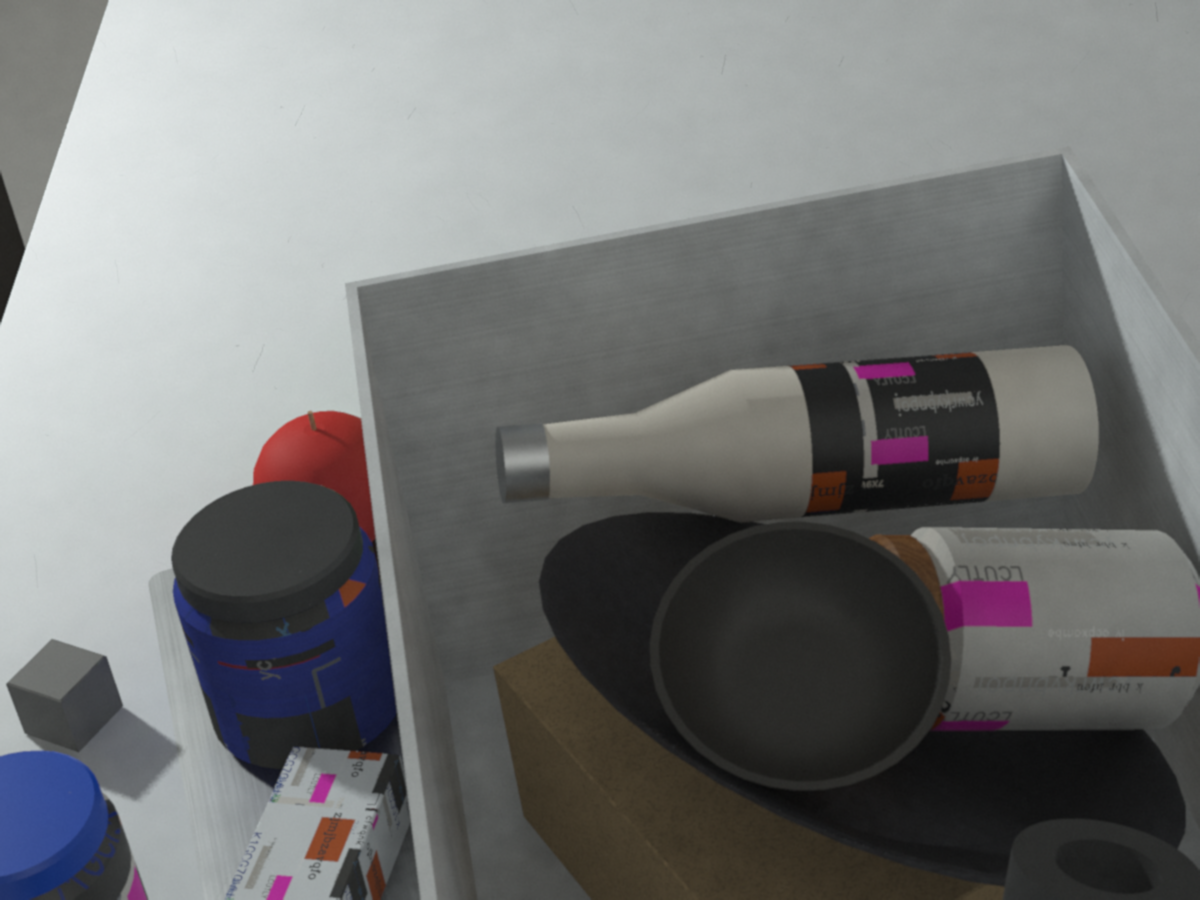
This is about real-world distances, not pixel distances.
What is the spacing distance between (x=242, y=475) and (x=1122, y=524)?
47.5 cm

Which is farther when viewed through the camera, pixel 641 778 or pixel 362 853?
pixel 362 853

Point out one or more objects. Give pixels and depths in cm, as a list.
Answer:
- bottle (830, 438): 88.3 cm

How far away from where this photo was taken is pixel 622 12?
1.579 m

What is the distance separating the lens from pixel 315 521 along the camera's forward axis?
1.000 m

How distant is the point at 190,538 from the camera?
1.002 meters

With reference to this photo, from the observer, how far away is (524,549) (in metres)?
1.017

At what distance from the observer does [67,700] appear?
103.7cm

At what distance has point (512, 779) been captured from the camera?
1.001m

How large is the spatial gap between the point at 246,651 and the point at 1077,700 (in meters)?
0.357

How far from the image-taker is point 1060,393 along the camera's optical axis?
899 mm

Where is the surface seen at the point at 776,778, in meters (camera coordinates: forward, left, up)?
(0.758, -0.058, -0.108)

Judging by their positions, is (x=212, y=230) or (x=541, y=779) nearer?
(x=541, y=779)

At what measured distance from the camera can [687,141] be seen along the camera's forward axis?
142.8 centimetres

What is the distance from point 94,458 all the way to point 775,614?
0.543 m

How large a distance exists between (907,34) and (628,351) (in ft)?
2.019

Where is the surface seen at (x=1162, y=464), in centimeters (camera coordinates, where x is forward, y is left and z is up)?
(88.4, -21.5, -0.6)

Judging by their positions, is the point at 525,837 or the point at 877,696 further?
the point at 525,837
